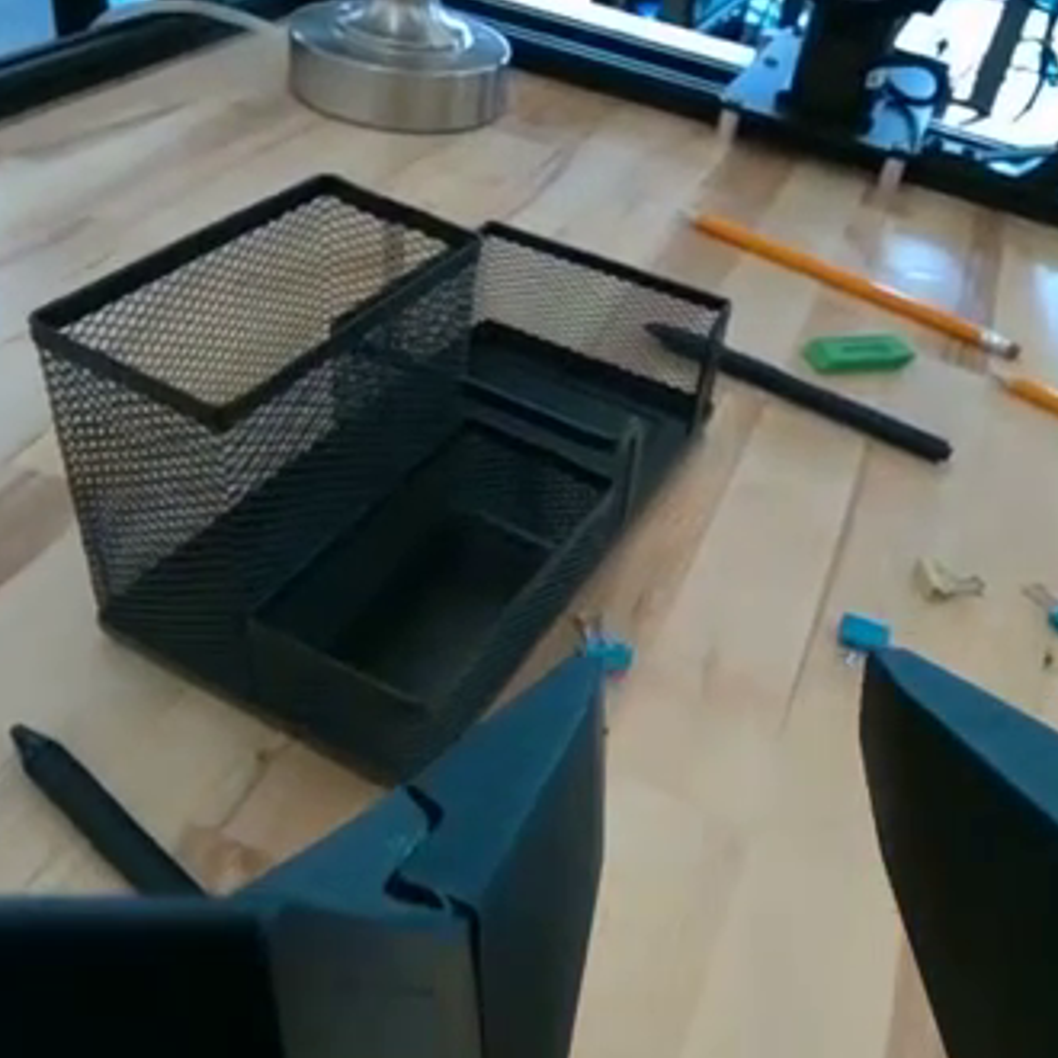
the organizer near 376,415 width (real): 15.3 centimetres
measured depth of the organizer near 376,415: 27.6 centimetres
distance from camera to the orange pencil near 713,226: 54.5 centimetres
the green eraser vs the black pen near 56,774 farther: The green eraser
